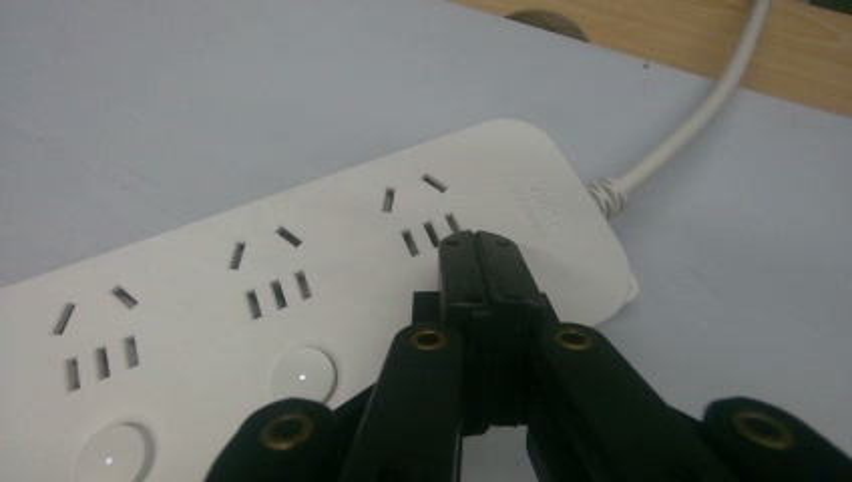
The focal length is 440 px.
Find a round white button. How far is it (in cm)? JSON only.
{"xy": [306, 370], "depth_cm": 10.5}
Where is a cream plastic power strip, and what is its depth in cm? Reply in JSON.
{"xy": [244, 312], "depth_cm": 11.2}
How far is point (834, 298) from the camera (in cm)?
15.0
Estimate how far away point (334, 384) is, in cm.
10.4
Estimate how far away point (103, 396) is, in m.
0.102
